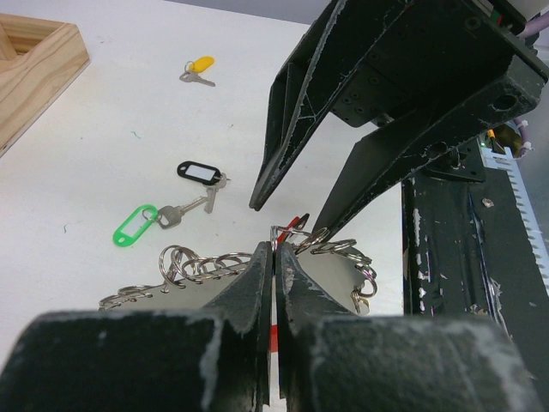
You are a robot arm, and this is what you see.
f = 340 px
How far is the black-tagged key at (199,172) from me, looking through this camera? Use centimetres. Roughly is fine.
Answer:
The depth is 35 cm.
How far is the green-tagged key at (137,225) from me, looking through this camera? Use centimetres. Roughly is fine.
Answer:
The depth is 31 cm.
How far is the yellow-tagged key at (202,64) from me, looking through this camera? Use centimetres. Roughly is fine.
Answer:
The depth is 49 cm.
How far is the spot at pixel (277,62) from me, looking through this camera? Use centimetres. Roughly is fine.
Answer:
The depth is 51 cm.
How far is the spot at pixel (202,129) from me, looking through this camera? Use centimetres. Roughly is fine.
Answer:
The depth is 40 cm.
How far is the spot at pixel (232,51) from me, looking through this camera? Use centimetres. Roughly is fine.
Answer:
The depth is 52 cm.
